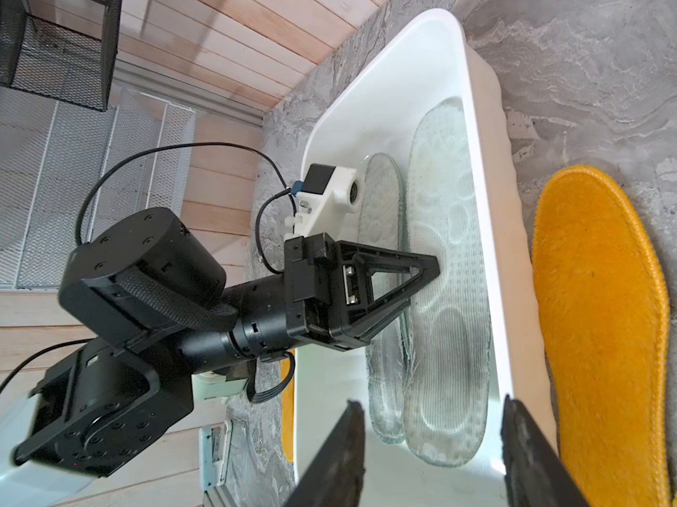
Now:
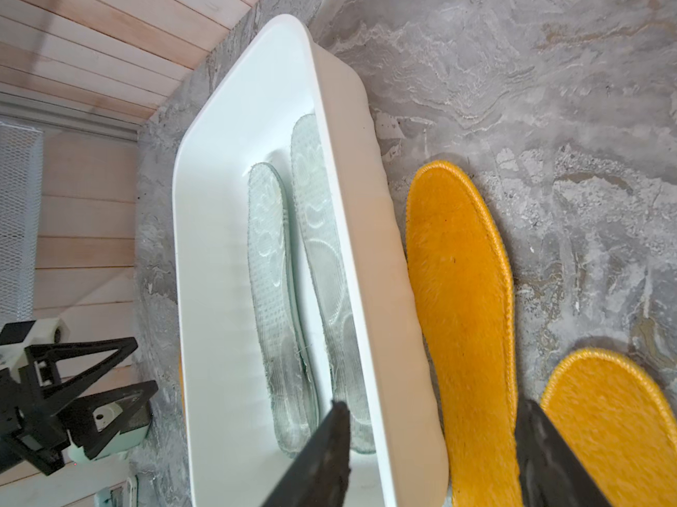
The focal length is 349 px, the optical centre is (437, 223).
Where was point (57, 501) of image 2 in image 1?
[171, 427]
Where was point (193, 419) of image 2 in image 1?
[302, 385]
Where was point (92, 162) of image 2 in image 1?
[226, 141]
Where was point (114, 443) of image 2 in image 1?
[220, 388]
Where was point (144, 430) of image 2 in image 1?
[243, 382]
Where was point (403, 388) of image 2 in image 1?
[531, 400]
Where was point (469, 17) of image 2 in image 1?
[634, 13]
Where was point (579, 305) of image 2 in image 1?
out of view
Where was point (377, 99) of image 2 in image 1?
[510, 97]
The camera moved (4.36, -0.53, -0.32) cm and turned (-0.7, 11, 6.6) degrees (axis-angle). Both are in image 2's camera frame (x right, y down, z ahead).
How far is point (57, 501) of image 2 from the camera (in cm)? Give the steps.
Same point in image 1: (171, 427)
Lens distortion: small, but non-square pixels can throw off triangulation
Estimated depth ~ 59.8 cm
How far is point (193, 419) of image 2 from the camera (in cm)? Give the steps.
Same point in image 1: (302, 385)
Lens distortion: small, but non-square pixels can throw off triangulation
Estimated depth ~ 30.9 cm
